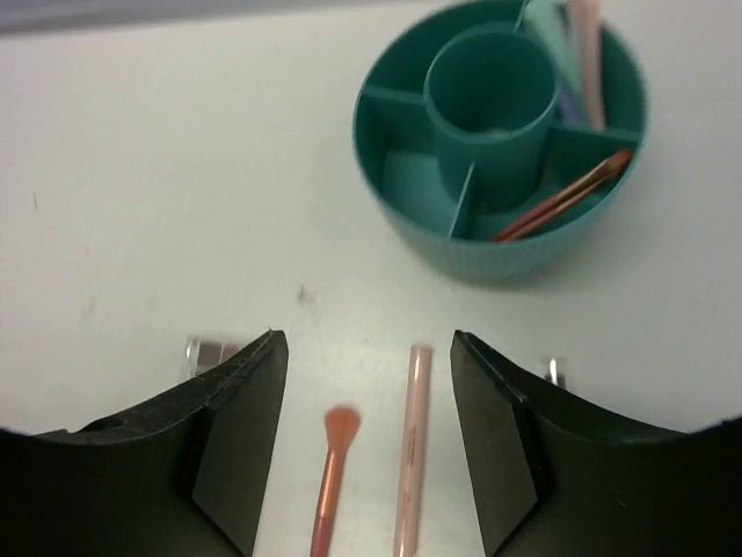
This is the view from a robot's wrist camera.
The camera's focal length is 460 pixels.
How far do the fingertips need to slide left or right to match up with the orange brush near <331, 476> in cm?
Left 2.4cm

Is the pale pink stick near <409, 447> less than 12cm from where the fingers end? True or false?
False

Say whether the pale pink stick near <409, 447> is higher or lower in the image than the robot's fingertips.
Lower

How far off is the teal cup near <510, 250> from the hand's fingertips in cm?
11.7cm

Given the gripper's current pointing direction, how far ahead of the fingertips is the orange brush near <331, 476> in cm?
1.4cm

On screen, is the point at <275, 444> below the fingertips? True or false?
True

